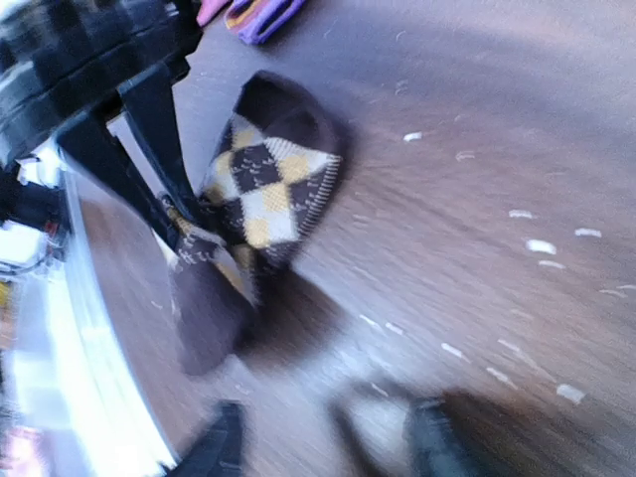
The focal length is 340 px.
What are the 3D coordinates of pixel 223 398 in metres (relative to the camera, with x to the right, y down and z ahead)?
(-0.047, 0.076, 0.140)

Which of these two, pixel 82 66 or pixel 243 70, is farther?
pixel 243 70

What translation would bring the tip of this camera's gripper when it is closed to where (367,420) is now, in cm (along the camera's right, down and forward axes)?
(1.4, 1.0, 1.3)

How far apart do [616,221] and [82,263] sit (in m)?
0.380

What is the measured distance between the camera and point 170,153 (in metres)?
0.123

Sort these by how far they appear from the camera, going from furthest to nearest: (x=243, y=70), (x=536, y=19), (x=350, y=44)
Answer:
(x=243, y=70) → (x=350, y=44) → (x=536, y=19)

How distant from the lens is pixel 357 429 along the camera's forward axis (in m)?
0.106

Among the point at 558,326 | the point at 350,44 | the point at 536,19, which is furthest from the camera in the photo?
the point at 350,44

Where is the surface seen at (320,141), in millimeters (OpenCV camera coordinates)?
(-1, -40, 138)

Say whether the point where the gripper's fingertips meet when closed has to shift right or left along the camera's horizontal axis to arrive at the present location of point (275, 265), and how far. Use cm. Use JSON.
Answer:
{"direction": "left", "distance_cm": 2.2}

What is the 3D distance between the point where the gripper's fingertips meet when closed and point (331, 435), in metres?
0.027

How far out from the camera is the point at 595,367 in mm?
73

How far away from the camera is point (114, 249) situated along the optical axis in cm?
23.3

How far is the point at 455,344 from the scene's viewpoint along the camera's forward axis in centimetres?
9.8

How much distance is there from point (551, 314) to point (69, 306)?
14.79 inches

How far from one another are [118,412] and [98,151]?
7.25 inches

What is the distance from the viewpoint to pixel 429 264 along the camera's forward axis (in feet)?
0.362

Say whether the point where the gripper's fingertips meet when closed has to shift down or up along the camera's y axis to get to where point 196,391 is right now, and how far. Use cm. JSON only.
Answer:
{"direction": "down", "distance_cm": 2.4}

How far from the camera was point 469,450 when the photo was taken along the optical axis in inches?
2.37

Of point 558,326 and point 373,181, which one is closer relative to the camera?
point 558,326

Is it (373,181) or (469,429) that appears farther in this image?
(373,181)

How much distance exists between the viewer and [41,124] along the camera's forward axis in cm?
8.3

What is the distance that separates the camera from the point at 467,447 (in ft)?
0.202

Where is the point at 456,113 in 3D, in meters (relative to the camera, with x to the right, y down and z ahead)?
(0.052, -0.048, 0.119)

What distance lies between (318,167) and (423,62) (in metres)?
0.068

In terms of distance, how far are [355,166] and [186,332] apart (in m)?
0.093
